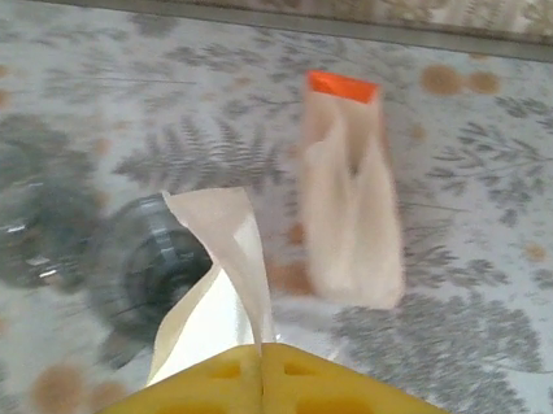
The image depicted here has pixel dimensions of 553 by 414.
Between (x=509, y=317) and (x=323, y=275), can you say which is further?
(x=509, y=317)

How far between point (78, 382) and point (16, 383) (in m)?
0.050

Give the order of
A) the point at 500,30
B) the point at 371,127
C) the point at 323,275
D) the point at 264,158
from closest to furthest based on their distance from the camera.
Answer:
the point at 371,127
the point at 323,275
the point at 264,158
the point at 500,30

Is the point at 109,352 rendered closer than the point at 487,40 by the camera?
Yes

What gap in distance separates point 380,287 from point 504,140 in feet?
0.676

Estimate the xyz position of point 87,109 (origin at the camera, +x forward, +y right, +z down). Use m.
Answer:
(0.500, -0.191, -0.099)

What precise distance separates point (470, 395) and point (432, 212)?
0.145m

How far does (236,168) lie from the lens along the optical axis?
0.466m

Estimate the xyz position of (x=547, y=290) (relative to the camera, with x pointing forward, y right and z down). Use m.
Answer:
(0.409, 0.212, 0.065)

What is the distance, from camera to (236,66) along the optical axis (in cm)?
51.6

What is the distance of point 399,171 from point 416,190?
2.2 cm

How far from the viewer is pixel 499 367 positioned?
1.269 ft

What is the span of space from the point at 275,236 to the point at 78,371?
0.621 ft

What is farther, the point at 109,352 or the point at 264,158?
the point at 264,158

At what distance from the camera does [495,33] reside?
0.532 metres

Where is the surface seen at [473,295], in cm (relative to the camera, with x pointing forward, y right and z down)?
(40.9, 15.4, 6.9)

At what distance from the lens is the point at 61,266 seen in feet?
1.413

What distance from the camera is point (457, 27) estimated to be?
0.536 m

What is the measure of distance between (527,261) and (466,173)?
0.089m

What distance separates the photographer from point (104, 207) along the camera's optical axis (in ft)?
1.489

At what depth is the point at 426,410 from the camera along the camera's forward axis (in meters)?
0.069

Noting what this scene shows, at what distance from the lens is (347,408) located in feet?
0.241

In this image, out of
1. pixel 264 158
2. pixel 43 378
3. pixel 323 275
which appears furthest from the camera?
pixel 264 158
